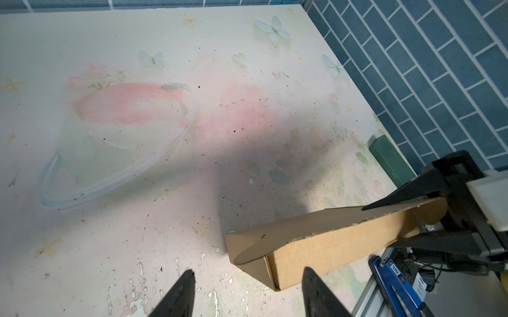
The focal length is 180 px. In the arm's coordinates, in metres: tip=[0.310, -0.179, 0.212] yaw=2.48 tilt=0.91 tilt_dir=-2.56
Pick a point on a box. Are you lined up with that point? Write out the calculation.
Box: at (323, 239)
Going straight down, the gripper lands at: (192, 258)
Offset right in the image ≈ 0.091 m
Offset up in the image ≈ 0.019 m
Image right, in the arm's axes = (cos(yaw), sin(yaw)) = (cos(2.48), sin(2.48)) = (-0.789, 0.614)
Image up, in the arm's axes = (-sin(yaw), cos(yaw)) = (-0.614, -0.789)
Move = offset right × image right + offset up × image up = 0.091 × (-0.789, 0.614) + 0.019 × (-0.614, -0.789) = (-0.083, 0.041) m
New position = tip + move = (0.310, -0.179) + (-0.083, 0.041) = (0.227, -0.138) m
Length of the move = √((-0.083)² + 0.041²) = 0.093 m
Lined up (within 0.02 m)? 0.093 ≥ 0.02, so no
